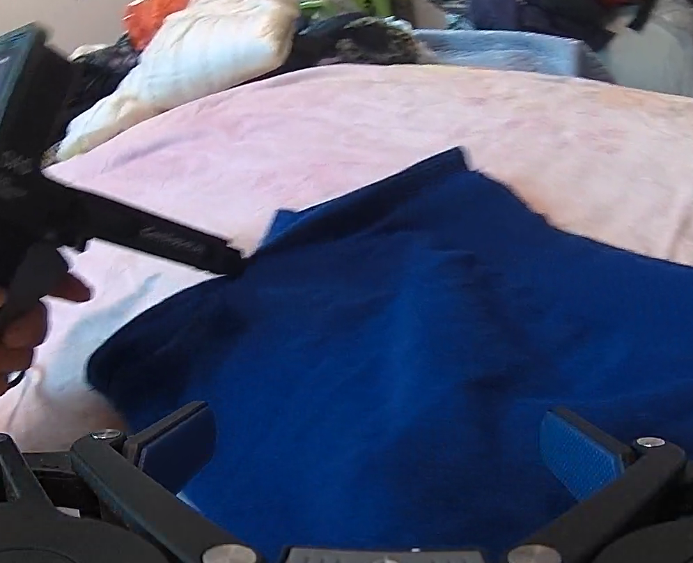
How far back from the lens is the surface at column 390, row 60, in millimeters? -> 813
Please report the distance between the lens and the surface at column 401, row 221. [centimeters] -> 33.1
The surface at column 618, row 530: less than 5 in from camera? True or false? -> True
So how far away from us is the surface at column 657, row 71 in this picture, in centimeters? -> 139.8
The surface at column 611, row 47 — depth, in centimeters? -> 146.6
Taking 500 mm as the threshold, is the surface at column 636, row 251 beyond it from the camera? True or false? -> False
